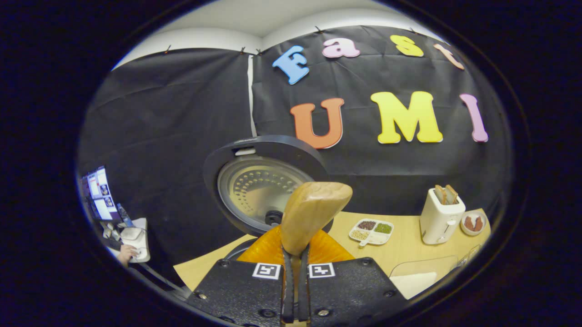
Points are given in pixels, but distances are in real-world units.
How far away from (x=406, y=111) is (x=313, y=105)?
508 millimetres

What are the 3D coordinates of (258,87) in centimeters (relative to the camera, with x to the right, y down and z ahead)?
(-24.2, -64.0, 88.5)

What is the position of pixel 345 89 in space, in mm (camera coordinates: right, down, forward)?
(285, -468, 644)

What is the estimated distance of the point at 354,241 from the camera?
42.1 centimetres

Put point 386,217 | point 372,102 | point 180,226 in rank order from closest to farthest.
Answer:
point 386,217, point 372,102, point 180,226

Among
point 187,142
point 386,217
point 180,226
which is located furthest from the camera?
point 187,142

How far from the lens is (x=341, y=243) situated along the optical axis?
0.430m

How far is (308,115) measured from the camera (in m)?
0.759

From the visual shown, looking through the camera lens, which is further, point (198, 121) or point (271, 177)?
point (198, 121)

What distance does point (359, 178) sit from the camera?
665 millimetres

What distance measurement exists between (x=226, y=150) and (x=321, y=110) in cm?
67.7

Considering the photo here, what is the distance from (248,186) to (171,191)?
913 millimetres

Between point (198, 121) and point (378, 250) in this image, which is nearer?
point (378, 250)

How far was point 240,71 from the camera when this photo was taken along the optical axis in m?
0.849

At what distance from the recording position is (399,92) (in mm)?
498

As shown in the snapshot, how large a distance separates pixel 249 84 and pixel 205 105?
379 mm

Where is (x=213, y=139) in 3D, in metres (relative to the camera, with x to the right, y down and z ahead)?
(-0.531, -0.206, 0.853)

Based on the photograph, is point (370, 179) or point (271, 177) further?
point (370, 179)

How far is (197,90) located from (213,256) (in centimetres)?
122.7

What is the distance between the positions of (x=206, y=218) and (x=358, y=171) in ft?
3.499

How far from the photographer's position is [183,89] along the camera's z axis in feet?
2.392

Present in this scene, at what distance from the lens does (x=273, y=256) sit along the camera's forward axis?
0.085 metres

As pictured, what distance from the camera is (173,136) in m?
0.774
